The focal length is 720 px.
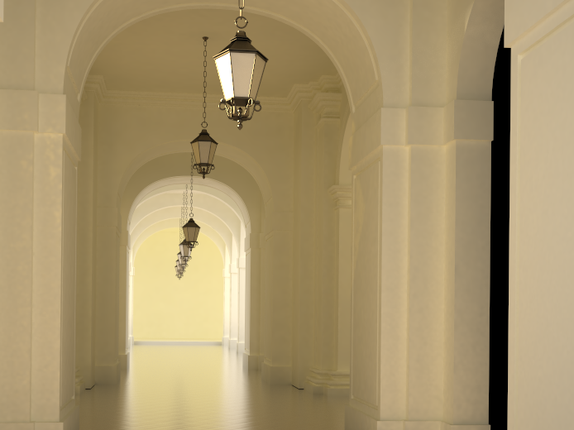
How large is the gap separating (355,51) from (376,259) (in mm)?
2595

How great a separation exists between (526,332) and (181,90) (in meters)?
12.7

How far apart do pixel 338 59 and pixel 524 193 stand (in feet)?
16.9

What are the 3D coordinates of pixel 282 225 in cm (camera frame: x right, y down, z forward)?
(-11, 25, 1689)

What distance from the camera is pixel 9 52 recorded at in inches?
311

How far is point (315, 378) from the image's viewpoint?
1489 centimetres

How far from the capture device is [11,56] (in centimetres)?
790

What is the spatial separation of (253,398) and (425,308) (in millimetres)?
6287

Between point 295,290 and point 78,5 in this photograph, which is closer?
point 78,5

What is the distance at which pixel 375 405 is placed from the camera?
846 cm

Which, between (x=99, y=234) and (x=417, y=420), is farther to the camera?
(x=99, y=234)

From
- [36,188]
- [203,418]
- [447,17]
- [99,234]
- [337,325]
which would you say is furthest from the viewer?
[99,234]

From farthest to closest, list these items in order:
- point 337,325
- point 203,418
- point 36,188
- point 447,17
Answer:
point 337,325 → point 203,418 → point 447,17 → point 36,188

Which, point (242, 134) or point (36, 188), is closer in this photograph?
point (36, 188)

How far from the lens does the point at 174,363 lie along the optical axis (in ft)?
75.1

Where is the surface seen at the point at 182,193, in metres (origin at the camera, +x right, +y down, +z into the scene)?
(-4.32, -0.89, 30.05)

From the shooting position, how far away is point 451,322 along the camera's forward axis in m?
8.10

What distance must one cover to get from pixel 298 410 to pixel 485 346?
477 cm

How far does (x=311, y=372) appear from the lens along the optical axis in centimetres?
1556

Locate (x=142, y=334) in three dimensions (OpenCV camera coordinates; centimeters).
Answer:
(-851, 701, 4185)

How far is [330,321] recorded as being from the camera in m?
15.0

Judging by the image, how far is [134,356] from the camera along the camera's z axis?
2608cm

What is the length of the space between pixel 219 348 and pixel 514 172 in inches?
1148
